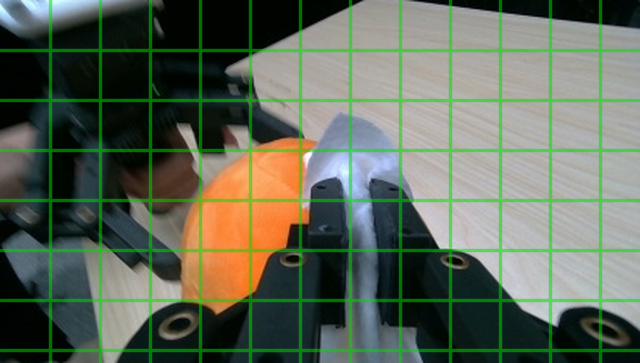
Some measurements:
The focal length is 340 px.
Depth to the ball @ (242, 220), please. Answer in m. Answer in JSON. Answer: {"value_m": 0.104}
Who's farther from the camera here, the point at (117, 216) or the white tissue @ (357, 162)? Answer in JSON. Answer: {"value": "point at (117, 216)"}
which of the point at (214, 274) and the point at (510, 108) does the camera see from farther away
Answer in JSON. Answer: {"value": "point at (510, 108)"}
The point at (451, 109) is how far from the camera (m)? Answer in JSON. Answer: {"value_m": 0.342}
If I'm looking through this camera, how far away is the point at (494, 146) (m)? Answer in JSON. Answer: {"value_m": 0.291}
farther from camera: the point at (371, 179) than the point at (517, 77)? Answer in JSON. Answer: {"value": false}
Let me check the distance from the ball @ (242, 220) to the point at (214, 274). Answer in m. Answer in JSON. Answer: {"value_m": 0.018}
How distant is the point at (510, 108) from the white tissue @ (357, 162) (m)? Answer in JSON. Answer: {"value_m": 0.274}
